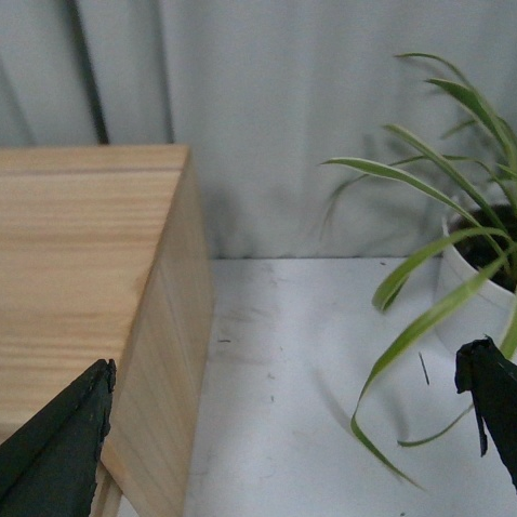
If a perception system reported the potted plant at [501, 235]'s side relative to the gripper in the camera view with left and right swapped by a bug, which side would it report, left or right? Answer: Left
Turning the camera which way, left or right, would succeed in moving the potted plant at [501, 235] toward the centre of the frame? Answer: Right
